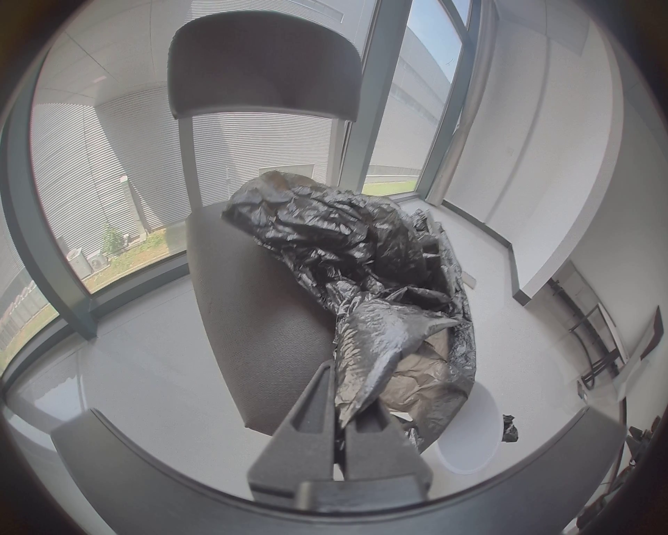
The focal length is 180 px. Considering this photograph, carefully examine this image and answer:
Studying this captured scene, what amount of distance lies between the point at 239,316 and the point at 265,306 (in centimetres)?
2.5

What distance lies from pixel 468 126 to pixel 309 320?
2.529 m

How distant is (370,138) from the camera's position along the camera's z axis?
81.8 centimetres

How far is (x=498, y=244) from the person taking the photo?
1747 millimetres

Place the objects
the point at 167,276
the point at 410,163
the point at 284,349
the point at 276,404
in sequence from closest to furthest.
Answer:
the point at 276,404, the point at 284,349, the point at 167,276, the point at 410,163

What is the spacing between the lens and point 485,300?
92.8 centimetres

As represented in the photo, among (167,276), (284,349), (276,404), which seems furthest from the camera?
(167,276)

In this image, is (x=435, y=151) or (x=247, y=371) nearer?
(x=247, y=371)

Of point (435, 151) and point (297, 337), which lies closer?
point (297, 337)

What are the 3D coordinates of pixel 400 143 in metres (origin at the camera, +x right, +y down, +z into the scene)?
(0.571, -1.076, 1.298)

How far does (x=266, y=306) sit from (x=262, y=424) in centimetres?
10.0

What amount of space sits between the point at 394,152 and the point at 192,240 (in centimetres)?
162.3

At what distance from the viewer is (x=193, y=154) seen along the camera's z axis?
0.227m

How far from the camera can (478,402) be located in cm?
48.5

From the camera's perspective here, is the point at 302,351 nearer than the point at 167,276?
Yes

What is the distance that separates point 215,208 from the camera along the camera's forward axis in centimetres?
26.9

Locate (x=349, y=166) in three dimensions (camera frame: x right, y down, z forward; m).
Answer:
(0.094, -0.604, 0.977)

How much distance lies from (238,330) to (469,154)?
2.742 meters

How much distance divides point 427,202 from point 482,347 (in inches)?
74.59

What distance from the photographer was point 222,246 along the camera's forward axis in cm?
20.7

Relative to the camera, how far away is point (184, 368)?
16.16 inches

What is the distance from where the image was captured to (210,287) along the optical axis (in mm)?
166

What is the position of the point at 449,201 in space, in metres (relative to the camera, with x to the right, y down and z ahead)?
(1.558, -0.905, 2.094)
